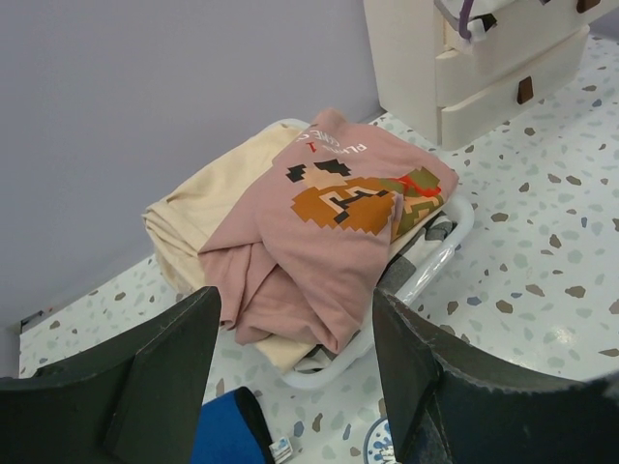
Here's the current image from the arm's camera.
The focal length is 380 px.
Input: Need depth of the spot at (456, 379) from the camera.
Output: About 65mm.
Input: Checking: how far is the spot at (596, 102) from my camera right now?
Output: About 568mm.
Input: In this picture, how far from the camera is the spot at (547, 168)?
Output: About 522mm.
